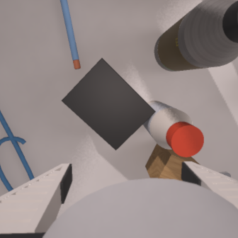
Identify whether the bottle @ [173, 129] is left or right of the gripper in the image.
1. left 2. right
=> 2
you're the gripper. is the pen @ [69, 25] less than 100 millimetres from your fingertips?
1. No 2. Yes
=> 1
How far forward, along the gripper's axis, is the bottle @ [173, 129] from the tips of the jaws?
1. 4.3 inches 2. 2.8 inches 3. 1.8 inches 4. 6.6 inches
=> 3
